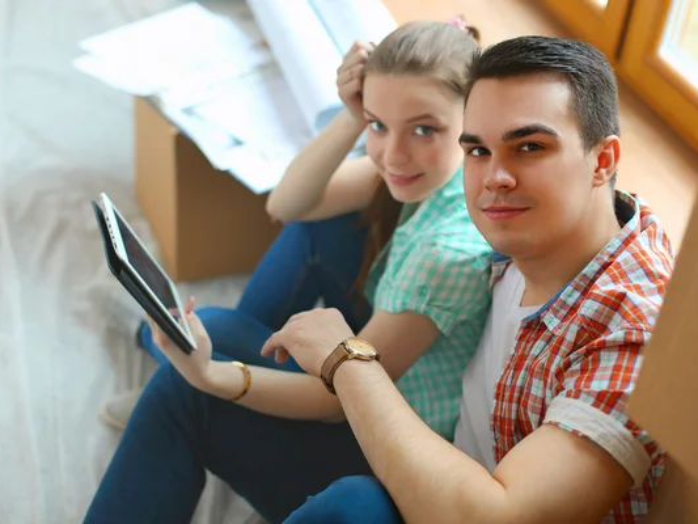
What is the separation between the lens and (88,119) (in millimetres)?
2390

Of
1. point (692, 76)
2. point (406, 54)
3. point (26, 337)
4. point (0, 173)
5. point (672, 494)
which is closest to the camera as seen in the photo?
point (672, 494)

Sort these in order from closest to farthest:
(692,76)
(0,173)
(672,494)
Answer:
(672,494)
(692,76)
(0,173)

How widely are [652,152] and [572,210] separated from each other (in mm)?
530

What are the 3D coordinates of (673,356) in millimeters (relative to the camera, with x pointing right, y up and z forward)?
(217, -63, 667)

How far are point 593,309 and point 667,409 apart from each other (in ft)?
0.83

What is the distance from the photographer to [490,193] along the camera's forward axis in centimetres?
99

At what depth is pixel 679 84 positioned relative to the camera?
1450 mm

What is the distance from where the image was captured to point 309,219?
1.50 metres

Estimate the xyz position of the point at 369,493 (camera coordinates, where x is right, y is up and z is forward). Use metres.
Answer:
(0.02, -0.22, 0.95)

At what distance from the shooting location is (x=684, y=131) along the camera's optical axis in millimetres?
1450

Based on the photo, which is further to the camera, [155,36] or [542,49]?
[155,36]

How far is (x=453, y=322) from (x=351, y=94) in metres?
0.35

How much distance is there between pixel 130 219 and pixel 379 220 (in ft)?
2.68

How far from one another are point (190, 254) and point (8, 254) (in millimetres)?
374

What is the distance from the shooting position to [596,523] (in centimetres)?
85

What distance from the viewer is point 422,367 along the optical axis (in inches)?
49.9

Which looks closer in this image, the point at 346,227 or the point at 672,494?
the point at 672,494

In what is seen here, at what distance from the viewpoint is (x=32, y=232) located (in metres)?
2.03

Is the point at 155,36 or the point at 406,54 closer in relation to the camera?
the point at 406,54

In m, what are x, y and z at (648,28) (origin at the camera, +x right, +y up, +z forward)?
(0.45, 0.35, 1.50)

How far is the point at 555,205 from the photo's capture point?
95 centimetres

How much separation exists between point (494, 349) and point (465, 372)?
4.1 inches
